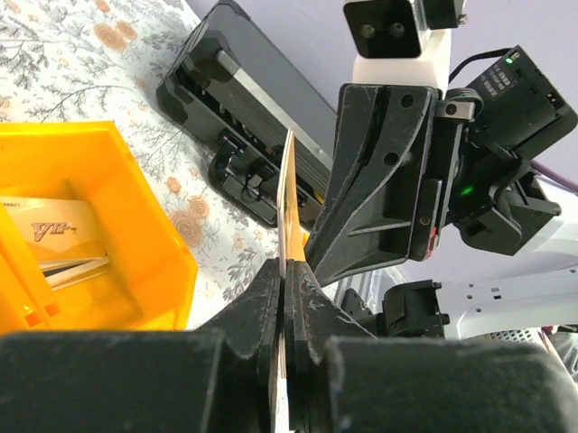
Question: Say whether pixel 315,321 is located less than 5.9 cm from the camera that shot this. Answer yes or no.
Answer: no

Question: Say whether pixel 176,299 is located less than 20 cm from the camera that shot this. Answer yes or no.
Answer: no

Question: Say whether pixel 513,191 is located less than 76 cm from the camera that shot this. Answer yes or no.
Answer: yes

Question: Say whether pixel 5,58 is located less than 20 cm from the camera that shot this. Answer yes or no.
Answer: no

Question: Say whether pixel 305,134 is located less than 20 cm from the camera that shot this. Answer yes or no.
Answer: no

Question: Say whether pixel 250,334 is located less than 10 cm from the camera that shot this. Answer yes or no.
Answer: yes

